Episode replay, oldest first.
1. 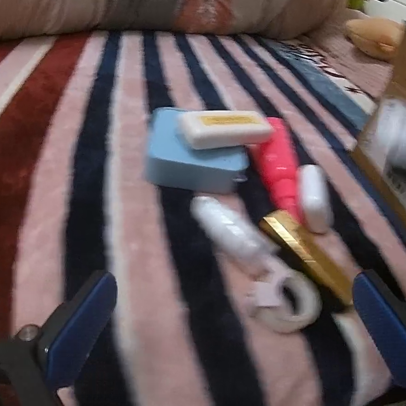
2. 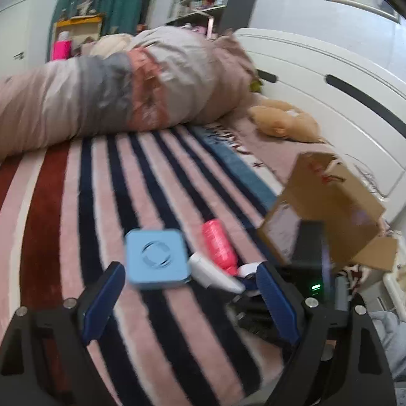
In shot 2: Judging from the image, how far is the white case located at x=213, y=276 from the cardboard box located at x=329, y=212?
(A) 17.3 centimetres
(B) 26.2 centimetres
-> (A) 17.3 centimetres
